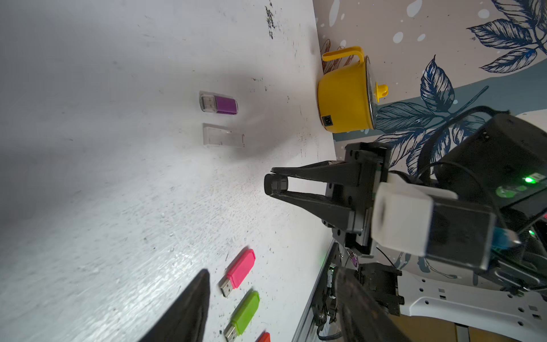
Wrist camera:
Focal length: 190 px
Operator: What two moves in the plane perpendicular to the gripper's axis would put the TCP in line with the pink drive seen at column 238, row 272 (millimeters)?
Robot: 38 left / 109 down
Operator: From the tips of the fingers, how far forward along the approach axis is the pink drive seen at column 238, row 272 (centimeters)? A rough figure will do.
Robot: 8
